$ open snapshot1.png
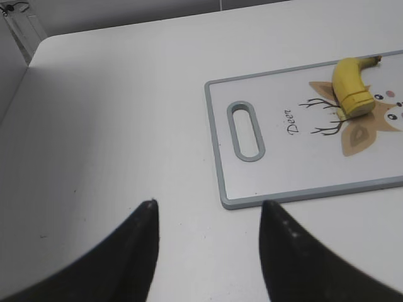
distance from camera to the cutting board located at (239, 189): 370 mm.
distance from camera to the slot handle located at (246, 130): 429 mm.
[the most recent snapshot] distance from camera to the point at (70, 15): 646 mm.
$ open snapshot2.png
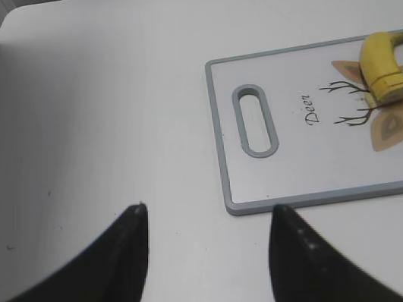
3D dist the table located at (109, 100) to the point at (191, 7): 214 mm.
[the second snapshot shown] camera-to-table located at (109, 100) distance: 471 mm.
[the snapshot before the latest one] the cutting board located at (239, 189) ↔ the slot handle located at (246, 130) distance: 95 mm.
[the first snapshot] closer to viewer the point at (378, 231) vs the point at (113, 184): The point at (378, 231).
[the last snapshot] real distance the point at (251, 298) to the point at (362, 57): 297 mm.
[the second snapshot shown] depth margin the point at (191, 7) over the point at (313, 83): 127 mm.
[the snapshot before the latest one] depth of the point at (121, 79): 526 mm.
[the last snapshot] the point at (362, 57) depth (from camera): 434 mm.
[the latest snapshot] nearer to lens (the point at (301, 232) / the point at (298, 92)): The point at (301, 232).
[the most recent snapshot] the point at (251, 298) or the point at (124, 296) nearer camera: The point at (124, 296).
